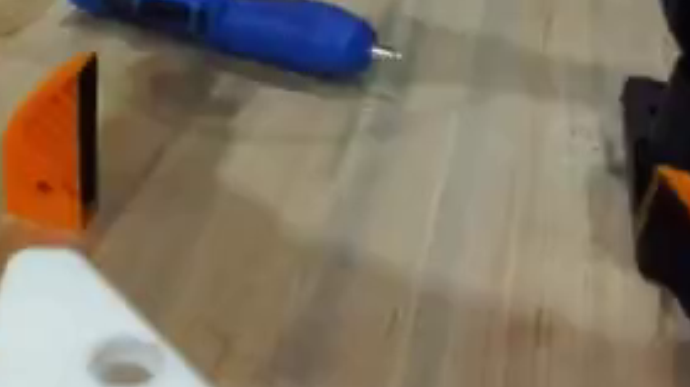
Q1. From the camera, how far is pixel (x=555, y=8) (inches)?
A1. about 27.6 in

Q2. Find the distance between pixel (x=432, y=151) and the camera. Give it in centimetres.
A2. about 51.8 cm

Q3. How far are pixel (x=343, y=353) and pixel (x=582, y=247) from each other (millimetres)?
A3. about 151 mm

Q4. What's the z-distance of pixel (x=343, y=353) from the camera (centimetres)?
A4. about 38.4 cm

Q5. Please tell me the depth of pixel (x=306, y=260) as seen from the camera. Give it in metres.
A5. about 0.427 m

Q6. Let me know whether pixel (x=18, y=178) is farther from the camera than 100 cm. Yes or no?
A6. no

